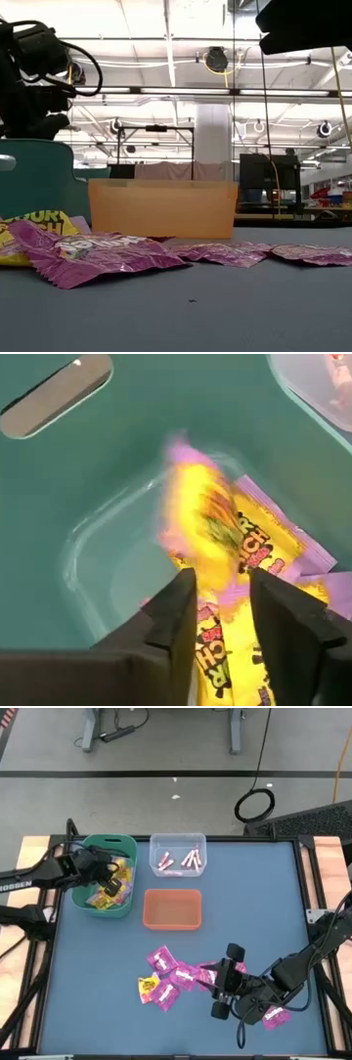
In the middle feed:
> Relative to my fingertips, how far to the side is the yellow packet at column 205, row 515?
Left: 0.4 centimeters.
> From the gripper's perspective, how far above or below its aim is the yellow packet at column 205, row 515?
Up: 0.8 centimeters.
> Let me know the depth of the yellow packet at column 205, row 515.
16.4 centimeters.
